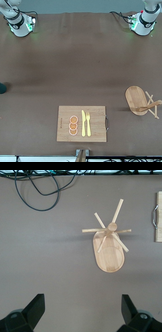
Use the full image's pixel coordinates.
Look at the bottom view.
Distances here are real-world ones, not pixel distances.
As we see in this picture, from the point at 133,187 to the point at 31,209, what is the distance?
519 millimetres

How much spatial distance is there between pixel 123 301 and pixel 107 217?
55.8cm

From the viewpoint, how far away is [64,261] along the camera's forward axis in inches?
26.34

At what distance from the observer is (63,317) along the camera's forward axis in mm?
680

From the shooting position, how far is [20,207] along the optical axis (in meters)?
0.683

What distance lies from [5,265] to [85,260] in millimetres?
414

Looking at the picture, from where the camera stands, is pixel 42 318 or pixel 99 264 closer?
pixel 99 264

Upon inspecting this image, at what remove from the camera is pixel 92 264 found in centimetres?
65.5

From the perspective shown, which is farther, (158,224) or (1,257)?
(1,257)

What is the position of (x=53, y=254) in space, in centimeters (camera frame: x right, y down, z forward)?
(-13.9, 2.0, 67.4)

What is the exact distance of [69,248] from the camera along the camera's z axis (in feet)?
2.179

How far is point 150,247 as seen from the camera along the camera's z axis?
0.622 metres

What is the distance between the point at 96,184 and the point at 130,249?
363 mm

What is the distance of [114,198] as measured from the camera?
63.4 centimetres

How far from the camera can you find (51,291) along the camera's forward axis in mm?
681

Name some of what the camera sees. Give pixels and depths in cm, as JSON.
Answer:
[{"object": "rack", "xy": [109, 248], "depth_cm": 63.3}]

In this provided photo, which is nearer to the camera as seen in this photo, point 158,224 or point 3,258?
point 158,224

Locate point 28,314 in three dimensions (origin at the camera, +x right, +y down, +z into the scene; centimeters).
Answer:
(-4.6, 5.7, 11.9)
